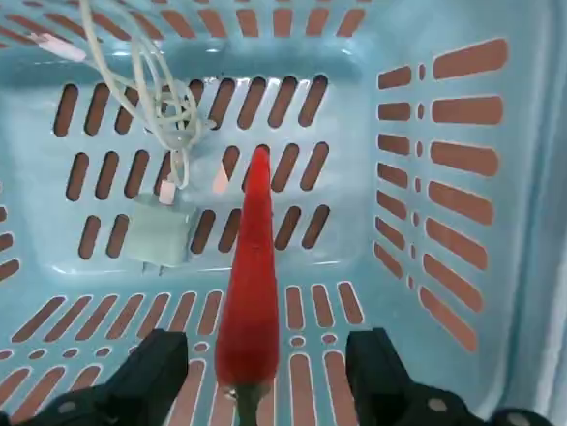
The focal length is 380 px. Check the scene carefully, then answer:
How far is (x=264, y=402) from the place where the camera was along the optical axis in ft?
0.596

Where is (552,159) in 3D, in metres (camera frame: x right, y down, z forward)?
(0.083, -0.017, 0.113)

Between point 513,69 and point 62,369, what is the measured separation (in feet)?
0.839

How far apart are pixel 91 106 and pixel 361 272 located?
0.756 ft

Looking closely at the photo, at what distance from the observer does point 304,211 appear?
0.289 metres

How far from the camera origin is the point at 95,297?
27.7cm

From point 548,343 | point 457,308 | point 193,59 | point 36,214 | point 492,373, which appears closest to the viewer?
point 548,343

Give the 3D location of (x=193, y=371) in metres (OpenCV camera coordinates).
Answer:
(-0.049, 0.086, 0.203)

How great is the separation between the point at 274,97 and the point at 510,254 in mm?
190

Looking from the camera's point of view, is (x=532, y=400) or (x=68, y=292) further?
(x=68, y=292)

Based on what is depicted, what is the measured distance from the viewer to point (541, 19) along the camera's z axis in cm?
10.9

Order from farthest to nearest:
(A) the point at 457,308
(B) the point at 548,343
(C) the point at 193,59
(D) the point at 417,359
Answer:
(C) the point at 193,59, (D) the point at 417,359, (A) the point at 457,308, (B) the point at 548,343

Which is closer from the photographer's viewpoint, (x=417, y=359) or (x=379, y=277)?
(x=417, y=359)

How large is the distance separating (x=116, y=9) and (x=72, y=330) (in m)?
0.191

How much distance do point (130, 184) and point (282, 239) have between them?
0.122 m

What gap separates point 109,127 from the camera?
27.1 cm

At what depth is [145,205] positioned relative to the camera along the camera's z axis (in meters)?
0.262

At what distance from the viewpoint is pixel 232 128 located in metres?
0.273

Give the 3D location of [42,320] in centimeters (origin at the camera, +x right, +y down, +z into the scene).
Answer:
(-16.1, 7.2, 25.1)

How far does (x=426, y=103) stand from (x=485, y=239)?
7.8 centimetres

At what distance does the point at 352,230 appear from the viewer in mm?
292

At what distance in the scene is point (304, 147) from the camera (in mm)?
277

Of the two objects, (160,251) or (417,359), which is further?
(160,251)
